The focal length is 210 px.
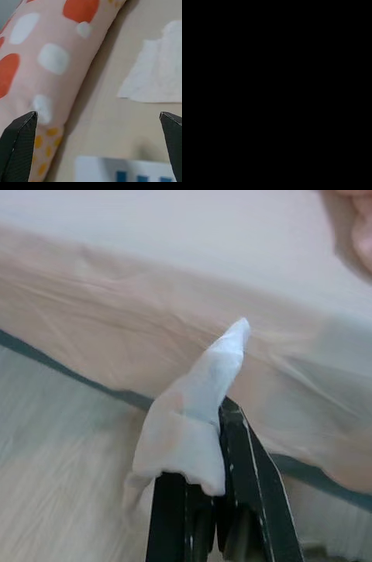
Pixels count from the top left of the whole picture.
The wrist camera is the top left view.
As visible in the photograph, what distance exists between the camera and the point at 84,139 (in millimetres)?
264

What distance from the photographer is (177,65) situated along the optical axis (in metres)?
0.23

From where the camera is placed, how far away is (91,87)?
1.021 ft

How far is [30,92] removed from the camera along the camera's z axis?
0.25 metres

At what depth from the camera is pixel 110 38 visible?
0.35m

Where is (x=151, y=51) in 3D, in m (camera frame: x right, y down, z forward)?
(0.079, -0.052, 0.274)

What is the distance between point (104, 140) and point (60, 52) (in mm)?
120

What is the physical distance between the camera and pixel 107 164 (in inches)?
5.84

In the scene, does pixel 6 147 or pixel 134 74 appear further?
pixel 134 74

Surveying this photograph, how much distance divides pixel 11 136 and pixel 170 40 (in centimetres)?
21.2

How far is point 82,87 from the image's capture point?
0.32 m

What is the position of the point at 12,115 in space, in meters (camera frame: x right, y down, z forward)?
(-0.090, 0.028, 0.236)

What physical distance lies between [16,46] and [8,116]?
102mm

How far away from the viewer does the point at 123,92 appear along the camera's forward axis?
0.27m

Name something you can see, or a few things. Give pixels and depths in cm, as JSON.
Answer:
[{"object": "flat white tissue", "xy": [166, 69], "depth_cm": 23.7}]

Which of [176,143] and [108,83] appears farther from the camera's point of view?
[108,83]

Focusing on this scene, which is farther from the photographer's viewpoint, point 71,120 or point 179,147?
point 71,120

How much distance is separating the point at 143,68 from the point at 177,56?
45 millimetres
